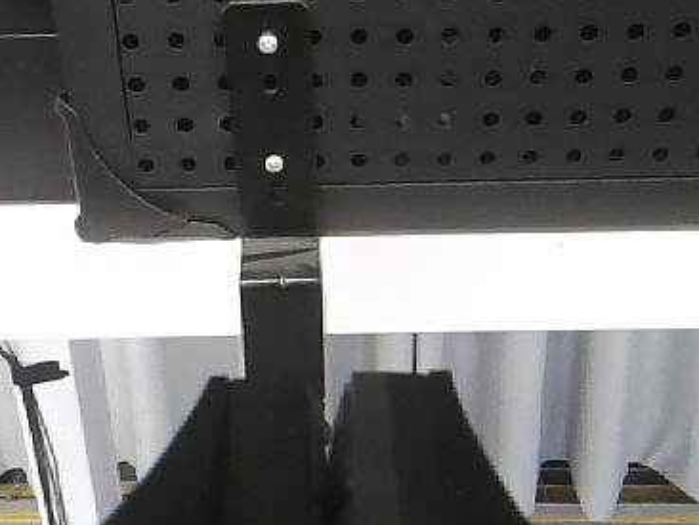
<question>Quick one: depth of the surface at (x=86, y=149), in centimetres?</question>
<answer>About 34.9 centimetres.</answer>
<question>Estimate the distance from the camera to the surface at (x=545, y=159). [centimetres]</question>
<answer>About 35.4 centimetres.</answer>
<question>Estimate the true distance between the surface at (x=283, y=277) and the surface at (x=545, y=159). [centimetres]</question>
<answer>About 10.7 centimetres.</answer>
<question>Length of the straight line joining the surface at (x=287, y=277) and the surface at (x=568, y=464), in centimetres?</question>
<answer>About 114.9 centimetres.</answer>
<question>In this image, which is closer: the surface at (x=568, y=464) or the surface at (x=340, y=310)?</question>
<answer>The surface at (x=340, y=310).</answer>
